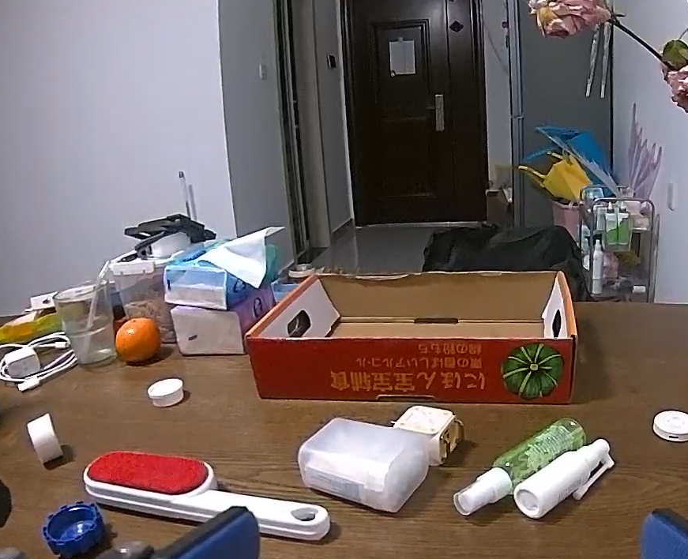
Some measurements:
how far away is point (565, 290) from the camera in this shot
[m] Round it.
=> The z-distance from the camera to point (565, 290) is 0.6m.
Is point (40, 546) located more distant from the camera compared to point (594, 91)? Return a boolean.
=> false
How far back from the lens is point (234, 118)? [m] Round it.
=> From the look of it, point (234, 118) is 3.1m from the camera.
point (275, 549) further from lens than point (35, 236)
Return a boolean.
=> false
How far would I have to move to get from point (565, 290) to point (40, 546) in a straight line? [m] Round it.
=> Straight-line distance, point (565, 290) to point (40, 546): 0.6m.
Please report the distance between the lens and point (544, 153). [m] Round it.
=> From where the picture was taken, point (544, 153) is about 2.8m away.
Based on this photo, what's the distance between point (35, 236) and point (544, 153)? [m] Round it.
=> The direct distance between point (35, 236) and point (544, 153) works out to 3.0m.
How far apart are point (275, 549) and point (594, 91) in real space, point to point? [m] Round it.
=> In the real scene, point (275, 549) and point (594, 91) are separated by 3.1m, point to point.
